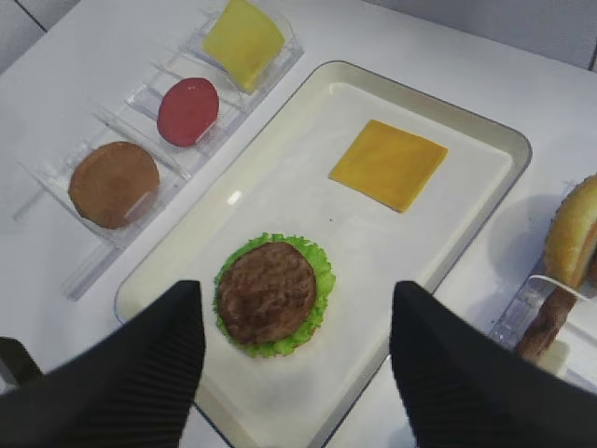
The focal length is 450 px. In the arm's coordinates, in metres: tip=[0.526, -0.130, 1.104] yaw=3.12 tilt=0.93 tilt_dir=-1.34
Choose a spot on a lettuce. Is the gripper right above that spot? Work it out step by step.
Lettuce: pixel (283, 347)
Where the gripper would land: (411, 410)
Error right in the picture ≈ -0.098 m
Error up in the picture ≈ 0.048 m
Picture right, in the arm's axes = (cos(yaw), sin(yaw)) = (cos(3.12), sin(3.12)) = (-1.000, 0.022)
Picture up, in the arm's axes = (-sin(yaw), cos(yaw)) = (-0.022, -1.000)
Move = error right × picture right + error up × picture up = -0.098 × (-1.000, 0.022) + 0.048 × (-0.022, -1.000) = (0.097, -0.050) m
New position = tip + move = (0.526, -0.130) + (0.097, -0.050) = (0.623, -0.180) m
Distance to move = √(0.097² + (-0.050)²) = 0.109 m
Lined up (within 0.02 m)? 0.109 ≥ 0.02, so no
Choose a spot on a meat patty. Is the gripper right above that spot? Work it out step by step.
Meat patty: pixel (268, 289)
Where the gripper would land: (411, 410)
Error right in the picture ≈ -0.107 m
Error up in the picture ≈ 0.095 m
Picture right, in the arm's axes = (cos(yaw), sin(yaw)) = (cos(3.12), sin(3.12)) = (-1.000, 0.022)
Picture up, in the arm's axes = (-sin(yaw), cos(yaw)) = (-0.022, -1.000)
Move = error right × picture right + error up × picture up = -0.107 × (-1.000, 0.022) + 0.095 × (-0.022, -1.000) = (0.105, -0.097) m
New position = tip + move = (0.526, -0.130) + (0.105, -0.097) = (0.631, -0.227) m
Distance to move = √(0.105² + (-0.097)²) = 0.143 m
Lined up (within 0.02 m)? 0.143 ≥ 0.02, so no
